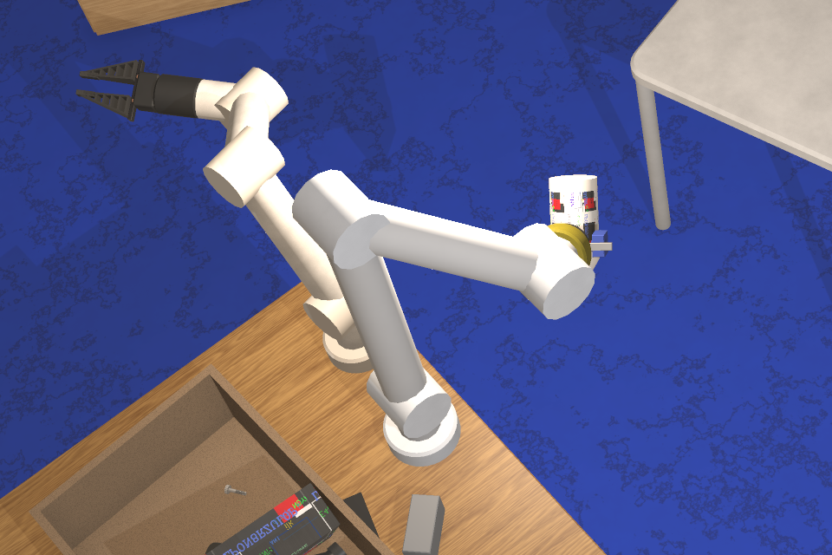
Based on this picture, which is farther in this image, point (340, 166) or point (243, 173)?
point (340, 166)

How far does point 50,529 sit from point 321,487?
353mm

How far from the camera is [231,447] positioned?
94.14 inches

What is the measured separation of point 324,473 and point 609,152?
127.7 centimetres

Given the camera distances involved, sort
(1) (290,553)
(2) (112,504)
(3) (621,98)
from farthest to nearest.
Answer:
(3) (621,98) > (2) (112,504) > (1) (290,553)

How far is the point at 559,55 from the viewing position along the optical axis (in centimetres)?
356.6

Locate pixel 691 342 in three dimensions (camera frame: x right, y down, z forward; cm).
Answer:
(48.9, 11.5, 314.7)

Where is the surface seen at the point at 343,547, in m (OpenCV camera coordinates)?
(-0.093, 0.347, 2.276)

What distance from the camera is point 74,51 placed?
383.5cm

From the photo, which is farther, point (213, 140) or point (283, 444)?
point (213, 140)

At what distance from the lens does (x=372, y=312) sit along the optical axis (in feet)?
6.71

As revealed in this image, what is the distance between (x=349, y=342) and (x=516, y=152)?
1.16 metres

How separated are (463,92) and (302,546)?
1587 millimetres

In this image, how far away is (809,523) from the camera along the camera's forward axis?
291.8 cm

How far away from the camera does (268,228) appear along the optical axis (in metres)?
2.24

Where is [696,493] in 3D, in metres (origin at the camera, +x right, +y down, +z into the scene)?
(0.473, 0.365, 2.986)

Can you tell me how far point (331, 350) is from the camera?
2407mm

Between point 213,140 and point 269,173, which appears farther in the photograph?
point 213,140

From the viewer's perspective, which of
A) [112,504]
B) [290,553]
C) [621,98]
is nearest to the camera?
[290,553]

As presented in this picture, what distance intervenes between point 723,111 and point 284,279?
3.173 feet

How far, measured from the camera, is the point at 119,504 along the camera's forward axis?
2361mm

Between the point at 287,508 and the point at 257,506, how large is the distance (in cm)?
17.1

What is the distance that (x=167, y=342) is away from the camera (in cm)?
336.6
